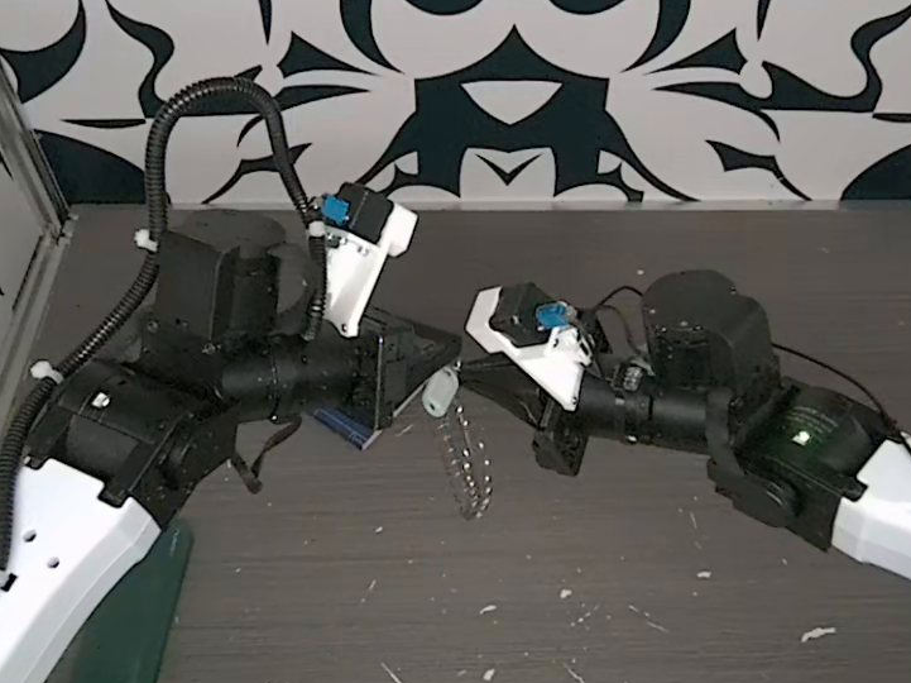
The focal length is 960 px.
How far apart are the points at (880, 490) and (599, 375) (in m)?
0.181
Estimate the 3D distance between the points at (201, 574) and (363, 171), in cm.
54.6
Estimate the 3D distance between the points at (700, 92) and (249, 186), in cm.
57.7
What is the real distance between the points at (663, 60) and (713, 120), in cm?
11.2
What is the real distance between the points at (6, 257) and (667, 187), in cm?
82.2
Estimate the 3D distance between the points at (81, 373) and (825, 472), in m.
0.402
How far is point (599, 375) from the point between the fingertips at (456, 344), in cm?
11.2
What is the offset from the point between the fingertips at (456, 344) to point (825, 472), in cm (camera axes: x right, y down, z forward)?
20.5, 6.4, -15.4
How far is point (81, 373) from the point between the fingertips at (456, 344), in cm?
26.7
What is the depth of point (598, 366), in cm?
62.8
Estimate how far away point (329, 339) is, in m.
0.592
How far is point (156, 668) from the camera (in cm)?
85.1
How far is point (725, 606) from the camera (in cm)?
89.9
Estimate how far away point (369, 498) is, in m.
1.007
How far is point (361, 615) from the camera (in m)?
0.902
